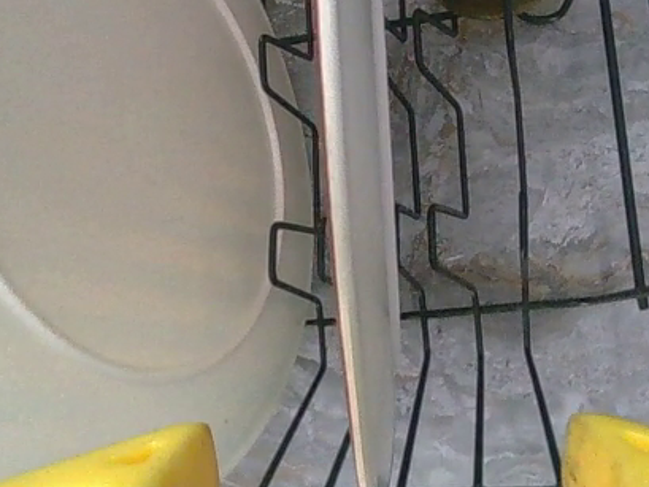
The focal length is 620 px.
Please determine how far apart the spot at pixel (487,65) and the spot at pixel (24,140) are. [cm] 22.8 cm.
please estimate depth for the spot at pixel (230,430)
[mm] 242 mm.
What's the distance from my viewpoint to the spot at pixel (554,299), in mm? 298 mm.
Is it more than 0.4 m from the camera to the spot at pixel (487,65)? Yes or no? No.
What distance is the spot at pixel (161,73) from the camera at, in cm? 23.1 cm.
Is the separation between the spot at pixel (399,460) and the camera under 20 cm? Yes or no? No.
